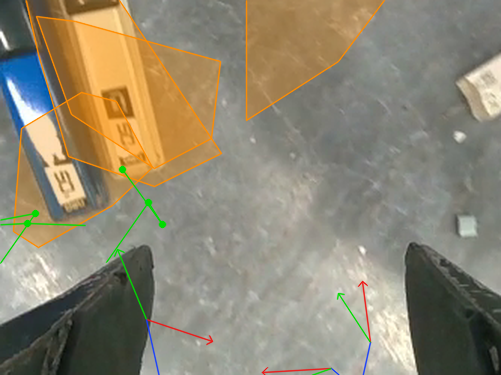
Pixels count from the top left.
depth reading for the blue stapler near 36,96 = 28.3 cm
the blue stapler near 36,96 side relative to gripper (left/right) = left
